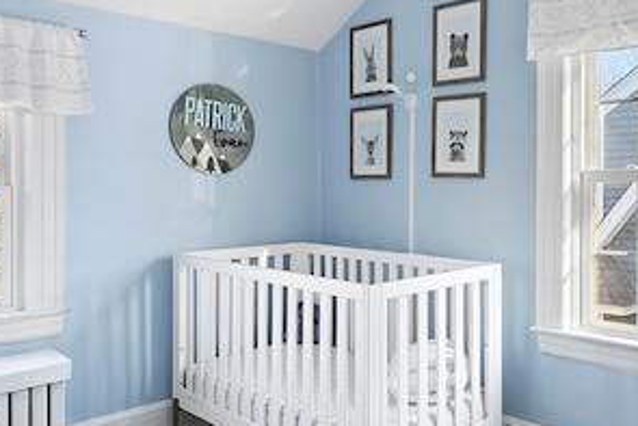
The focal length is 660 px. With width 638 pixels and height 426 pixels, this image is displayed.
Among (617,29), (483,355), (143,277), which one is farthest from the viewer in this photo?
(143,277)

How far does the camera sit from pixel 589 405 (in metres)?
2.55

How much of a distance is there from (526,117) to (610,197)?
0.50 m

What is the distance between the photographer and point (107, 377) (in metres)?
3.26

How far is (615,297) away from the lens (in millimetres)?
2541

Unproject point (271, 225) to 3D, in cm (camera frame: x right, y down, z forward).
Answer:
(-23, 7, 373)

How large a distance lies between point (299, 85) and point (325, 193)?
0.63m

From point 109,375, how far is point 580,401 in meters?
2.11

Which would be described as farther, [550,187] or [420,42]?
[420,42]

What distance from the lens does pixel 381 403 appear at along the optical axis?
7.47ft

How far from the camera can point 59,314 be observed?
3.12 meters

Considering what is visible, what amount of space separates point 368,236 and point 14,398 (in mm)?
1705

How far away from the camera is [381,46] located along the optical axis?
3.43 m

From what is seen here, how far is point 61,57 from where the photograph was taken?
3.01 meters

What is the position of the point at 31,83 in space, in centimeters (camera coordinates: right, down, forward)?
(-116, -55, 296)

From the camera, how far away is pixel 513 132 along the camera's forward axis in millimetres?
2791

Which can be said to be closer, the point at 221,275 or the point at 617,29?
the point at 617,29

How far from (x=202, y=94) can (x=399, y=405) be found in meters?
1.88

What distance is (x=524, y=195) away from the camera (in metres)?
2.76

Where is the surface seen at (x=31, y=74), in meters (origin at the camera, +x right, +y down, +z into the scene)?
(-1.16, -0.58, 2.96)

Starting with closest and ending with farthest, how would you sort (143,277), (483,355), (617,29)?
(617,29), (483,355), (143,277)

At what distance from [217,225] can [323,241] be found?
65 centimetres

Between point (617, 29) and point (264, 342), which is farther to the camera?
point (264, 342)
